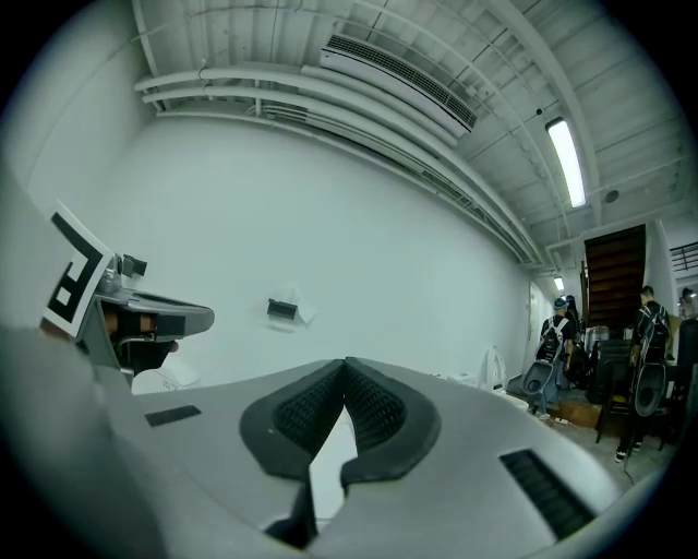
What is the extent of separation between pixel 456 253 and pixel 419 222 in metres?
0.597

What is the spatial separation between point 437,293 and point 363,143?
5.152 ft

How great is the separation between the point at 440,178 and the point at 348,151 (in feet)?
3.241

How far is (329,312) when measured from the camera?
1088 millimetres

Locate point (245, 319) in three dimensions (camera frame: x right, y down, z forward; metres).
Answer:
(-0.623, 0.262, 0.906)

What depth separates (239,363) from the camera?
84.6 cm

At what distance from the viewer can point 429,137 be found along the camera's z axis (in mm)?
1019

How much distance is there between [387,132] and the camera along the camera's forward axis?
108.3 cm

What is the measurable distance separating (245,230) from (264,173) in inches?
19.35

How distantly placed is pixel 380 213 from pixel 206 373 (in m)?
1.732

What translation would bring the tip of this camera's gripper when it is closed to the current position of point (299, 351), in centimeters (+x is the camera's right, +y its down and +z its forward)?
(-30.2, 42.4, 88.0)

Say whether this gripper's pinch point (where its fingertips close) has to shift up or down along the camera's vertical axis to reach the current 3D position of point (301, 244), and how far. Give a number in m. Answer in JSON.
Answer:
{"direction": "up", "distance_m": 0.274}

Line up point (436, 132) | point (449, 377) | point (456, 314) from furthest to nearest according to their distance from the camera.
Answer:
point (456, 314), point (449, 377), point (436, 132)

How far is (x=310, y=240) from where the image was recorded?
1110 millimetres

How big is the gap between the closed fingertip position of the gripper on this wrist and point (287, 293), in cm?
93.1

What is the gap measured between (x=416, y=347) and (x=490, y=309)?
1415 millimetres

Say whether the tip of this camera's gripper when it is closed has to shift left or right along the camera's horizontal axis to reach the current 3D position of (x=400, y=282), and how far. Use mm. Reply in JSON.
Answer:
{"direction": "right", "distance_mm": 442}

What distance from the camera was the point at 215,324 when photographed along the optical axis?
834mm

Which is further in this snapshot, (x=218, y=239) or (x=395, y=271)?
(x=395, y=271)

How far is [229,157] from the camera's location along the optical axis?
968mm

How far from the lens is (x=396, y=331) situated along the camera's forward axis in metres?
1.240

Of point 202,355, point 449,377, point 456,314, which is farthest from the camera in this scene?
point 456,314

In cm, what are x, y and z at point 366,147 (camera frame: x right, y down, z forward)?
(18.5, -122.6, 133.8)

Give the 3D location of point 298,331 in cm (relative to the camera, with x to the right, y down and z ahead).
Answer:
(-31.4, 34.9, 100.4)

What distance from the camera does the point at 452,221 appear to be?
170.2 cm

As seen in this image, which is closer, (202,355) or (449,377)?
(202,355)

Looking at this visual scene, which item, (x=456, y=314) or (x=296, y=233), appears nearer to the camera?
(x=296, y=233)
